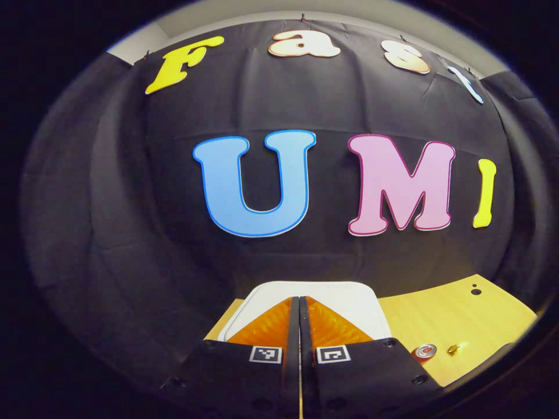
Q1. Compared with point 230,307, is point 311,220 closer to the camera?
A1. yes

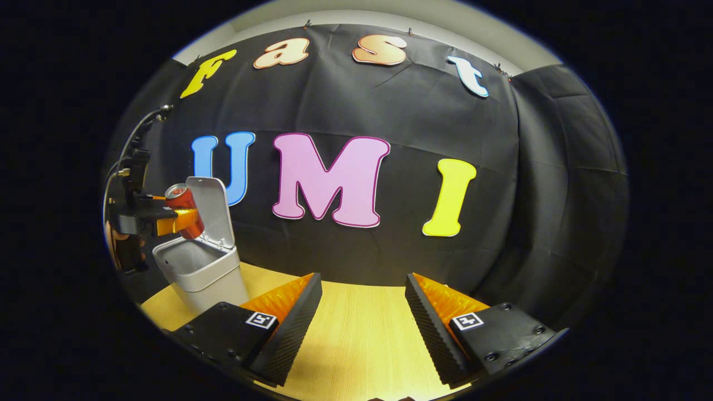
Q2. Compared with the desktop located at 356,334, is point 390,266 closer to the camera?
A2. no

